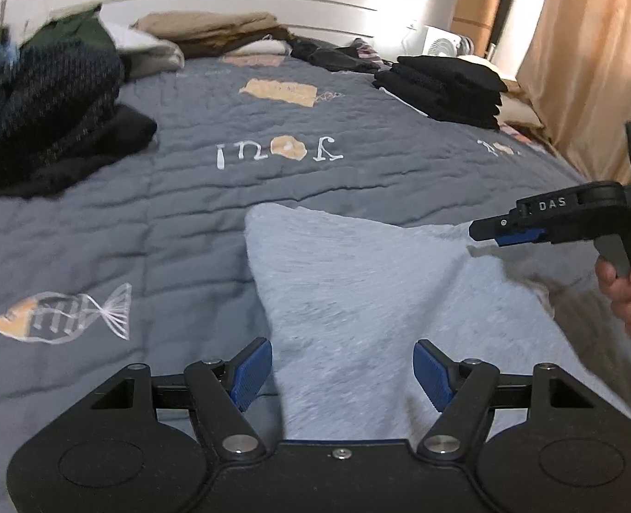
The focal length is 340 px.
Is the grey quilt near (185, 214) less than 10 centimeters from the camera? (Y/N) N
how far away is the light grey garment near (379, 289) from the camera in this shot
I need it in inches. Approximately 9.8 inches
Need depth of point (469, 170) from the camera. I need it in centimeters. Approximately 54.2 centimeters
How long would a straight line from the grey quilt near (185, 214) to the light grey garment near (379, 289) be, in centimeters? Approximately 21.3 centimeters
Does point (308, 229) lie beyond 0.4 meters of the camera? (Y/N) N
